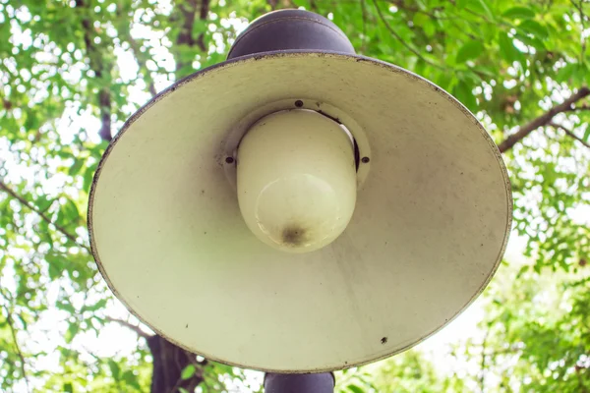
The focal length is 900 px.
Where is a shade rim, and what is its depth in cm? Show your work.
Pixel: (275, 56)
Edges: (89, 192), (508, 192)
Span in the image = 508 − 89 = 419 px
Physical span ≈ 38.5 cm
Depth = focal length × physical span ÷ span in the image = 900 × 38.5 ÷ 419 = 82.7 cm
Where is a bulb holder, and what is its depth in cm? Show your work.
Pixel: (290, 34)
Edges: (236, 38), (343, 32)
Span in the image = √((343 − 236)² + (38 − 32)²) = 107 px
Physical span ≈ 11.8 cm
Depth = focal length × physical span ÷ span in the image = 900 × 11.8 ÷ 107 = 99.3 cm
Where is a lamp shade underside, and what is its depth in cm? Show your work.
Pixel: (330, 285)
Edges: (91, 229), (510, 208)
Span in the image = √((510 − 91)² + (229 − 208)²) = 420 px
Physical span ≈ 43.4 cm
Depth = focal length × physical span ÷ span in the image = 900 × 43.4 ÷ 420 = 93.0 cm
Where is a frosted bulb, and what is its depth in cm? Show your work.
Pixel: (296, 180)
Edges: (293, 110), (299, 252)
Span in the image = √((299 − 293)² + (252 − 110)²) = 142 px
Physical span ≈ 13.6 cm
Depth = focal length × physical span ÷ span in the image = 900 × 13.6 ÷ 142 = 86.2 cm
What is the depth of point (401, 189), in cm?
96.5
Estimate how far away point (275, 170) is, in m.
0.85
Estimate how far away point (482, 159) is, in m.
0.89
